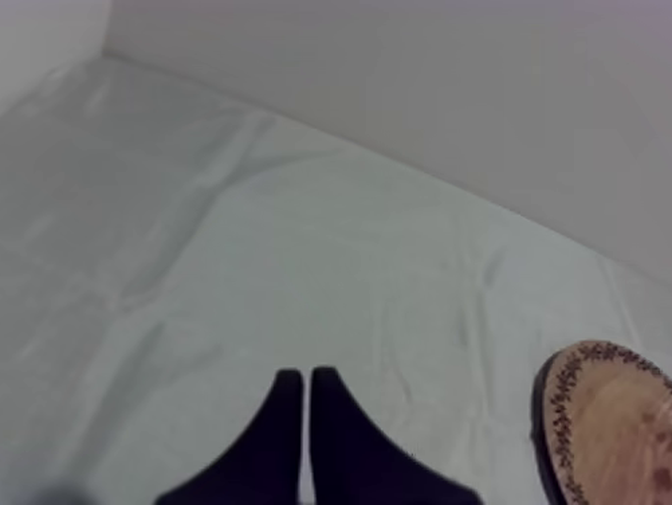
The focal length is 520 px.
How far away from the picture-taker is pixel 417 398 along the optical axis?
1.239 ft

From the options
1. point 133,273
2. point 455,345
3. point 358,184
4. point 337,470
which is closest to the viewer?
point 337,470

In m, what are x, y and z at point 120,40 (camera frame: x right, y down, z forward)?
(-0.296, -0.297, 0.635)

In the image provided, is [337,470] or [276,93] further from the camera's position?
[276,93]

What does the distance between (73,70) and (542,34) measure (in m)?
0.599

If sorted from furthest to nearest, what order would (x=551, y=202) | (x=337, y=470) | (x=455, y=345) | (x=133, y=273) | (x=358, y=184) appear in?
(x=551, y=202), (x=358, y=184), (x=455, y=345), (x=133, y=273), (x=337, y=470)

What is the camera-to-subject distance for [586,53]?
58.0 centimetres

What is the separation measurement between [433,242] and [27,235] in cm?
39.9

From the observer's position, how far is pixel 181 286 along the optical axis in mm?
380

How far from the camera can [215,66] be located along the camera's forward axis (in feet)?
2.106

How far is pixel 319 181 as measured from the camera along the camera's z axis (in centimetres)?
56.4

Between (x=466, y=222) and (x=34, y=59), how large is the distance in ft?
1.807

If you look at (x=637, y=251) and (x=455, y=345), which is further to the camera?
(x=637, y=251)

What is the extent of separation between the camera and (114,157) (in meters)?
0.477

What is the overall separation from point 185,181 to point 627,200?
23.73 inches

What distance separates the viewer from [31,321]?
30.5 cm

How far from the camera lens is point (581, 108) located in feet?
2.022

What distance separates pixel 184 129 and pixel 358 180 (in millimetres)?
208

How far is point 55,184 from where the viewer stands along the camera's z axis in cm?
41.7

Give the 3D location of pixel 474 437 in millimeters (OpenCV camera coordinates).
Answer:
(105, 137, 361)

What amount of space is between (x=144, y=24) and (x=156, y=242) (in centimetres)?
38.6

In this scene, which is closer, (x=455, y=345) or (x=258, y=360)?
(x=258, y=360)

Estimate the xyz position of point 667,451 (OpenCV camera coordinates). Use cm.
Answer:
(32.8, 19.1, 40.4)
